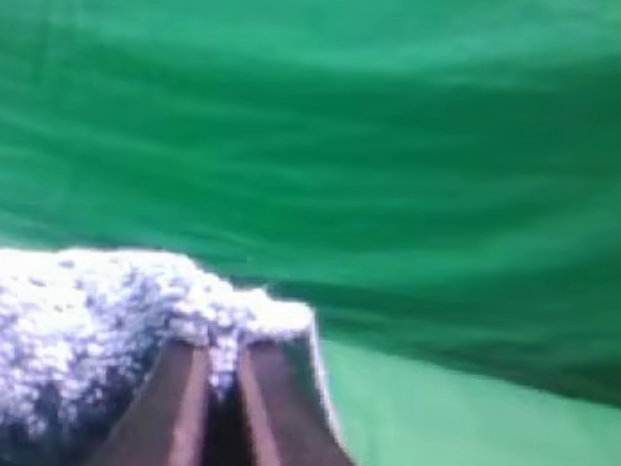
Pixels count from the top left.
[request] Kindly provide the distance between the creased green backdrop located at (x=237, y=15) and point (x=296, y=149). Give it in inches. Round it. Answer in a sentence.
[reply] The creased green backdrop located at (x=237, y=15) and point (x=296, y=149) are 4 in apart.
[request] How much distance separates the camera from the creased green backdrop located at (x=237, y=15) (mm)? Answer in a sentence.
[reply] Looking through the camera, the creased green backdrop located at (x=237, y=15) is about 589 mm away.
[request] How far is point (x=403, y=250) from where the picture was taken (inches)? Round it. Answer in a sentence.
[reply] Point (x=403, y=250) sits 28 in from the camera.
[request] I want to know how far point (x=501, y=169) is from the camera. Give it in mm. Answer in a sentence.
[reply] Point (x=501, y=169) has a depth from the camera of 634 mm.
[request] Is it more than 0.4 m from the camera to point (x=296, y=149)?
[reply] Yes.
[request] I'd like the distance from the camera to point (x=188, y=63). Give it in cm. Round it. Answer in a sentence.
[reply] Seen from the camera, point (x=188, y=63) lies at a depth of 62 cm.
